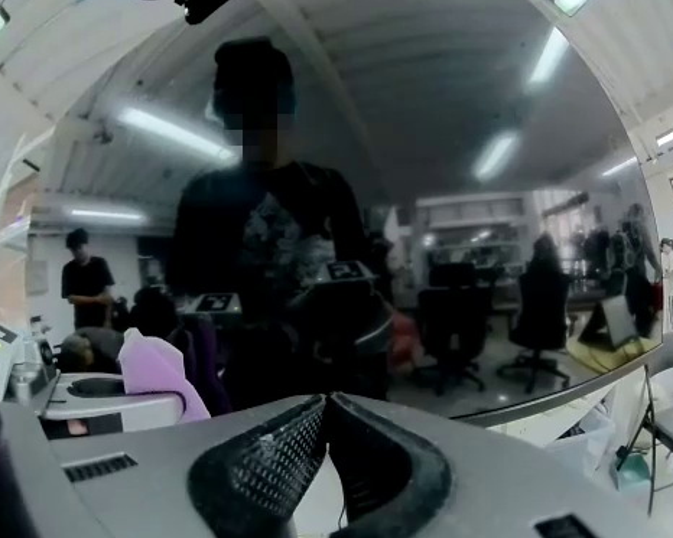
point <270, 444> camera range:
6.1 centimetres
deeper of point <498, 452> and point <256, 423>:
point <256, 423>
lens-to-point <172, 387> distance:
12.8 centimetres
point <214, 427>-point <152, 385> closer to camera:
point <214, 427>
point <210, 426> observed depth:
6.2 centimetres
